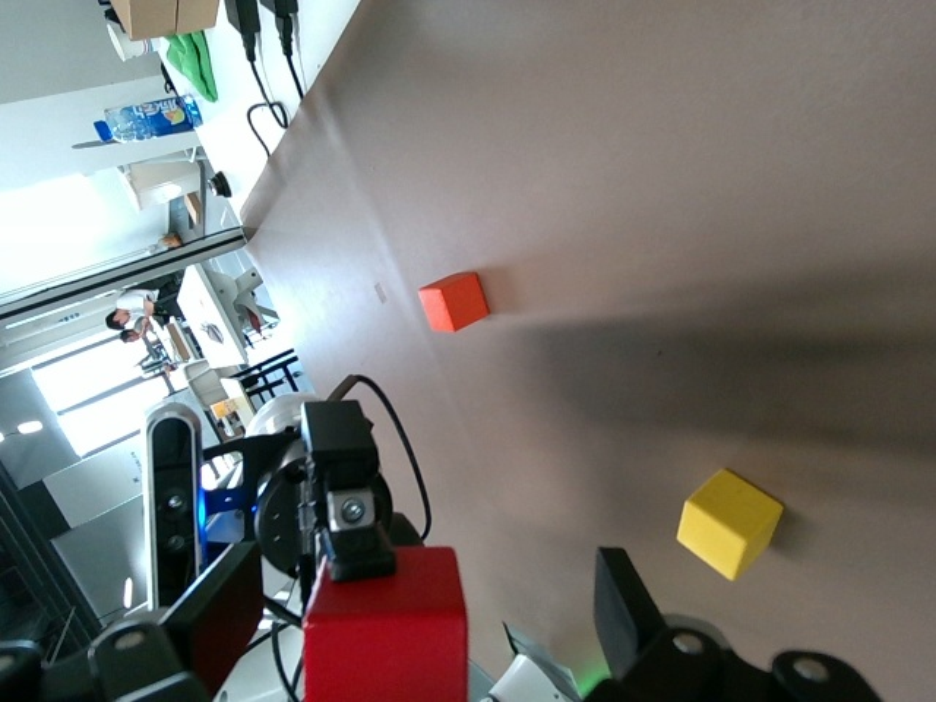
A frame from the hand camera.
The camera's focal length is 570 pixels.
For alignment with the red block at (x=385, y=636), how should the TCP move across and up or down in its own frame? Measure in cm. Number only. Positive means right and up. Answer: (-1.8, -4.0)
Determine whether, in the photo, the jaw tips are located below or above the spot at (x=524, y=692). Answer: above
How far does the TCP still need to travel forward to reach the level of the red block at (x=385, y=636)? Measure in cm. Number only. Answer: 2.4
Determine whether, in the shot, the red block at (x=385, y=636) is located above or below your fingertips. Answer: below
